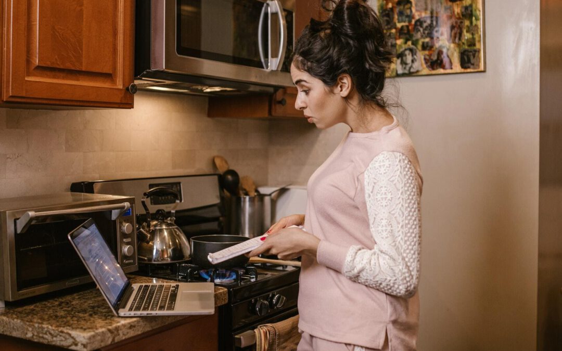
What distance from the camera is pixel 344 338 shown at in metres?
1.33

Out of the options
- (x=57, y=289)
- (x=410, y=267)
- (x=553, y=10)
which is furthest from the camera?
(x=553, y=10)

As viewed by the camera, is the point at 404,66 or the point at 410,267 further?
the point at 404,66

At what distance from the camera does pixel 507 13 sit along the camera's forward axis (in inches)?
90.3

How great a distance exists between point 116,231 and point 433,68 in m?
1.57

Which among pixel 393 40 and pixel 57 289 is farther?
pixel 393 40

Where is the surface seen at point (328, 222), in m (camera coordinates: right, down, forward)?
(0.12, 0.12, 1.38)

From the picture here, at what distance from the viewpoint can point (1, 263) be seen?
56.7 inches

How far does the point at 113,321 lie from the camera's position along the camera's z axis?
4.37 ft

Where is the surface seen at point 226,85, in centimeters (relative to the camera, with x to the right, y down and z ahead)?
(-20, -33, 205)

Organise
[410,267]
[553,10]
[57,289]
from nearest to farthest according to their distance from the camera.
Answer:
[410,267], [57,289], [553,10]

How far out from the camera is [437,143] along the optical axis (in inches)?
99.0

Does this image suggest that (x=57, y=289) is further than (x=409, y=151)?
Yes

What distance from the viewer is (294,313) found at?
2.03 m

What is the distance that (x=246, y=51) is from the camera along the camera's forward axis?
2080mm

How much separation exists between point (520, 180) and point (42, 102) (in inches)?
71.9

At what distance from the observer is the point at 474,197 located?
7.97 feet

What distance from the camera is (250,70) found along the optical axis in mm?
2084

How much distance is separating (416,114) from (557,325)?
43.3 inches

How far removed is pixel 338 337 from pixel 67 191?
1.15 meters

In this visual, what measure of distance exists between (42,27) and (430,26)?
166cm

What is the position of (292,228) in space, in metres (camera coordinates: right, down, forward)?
(0.03, 0.14, 1.43)

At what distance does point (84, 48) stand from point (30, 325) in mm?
785
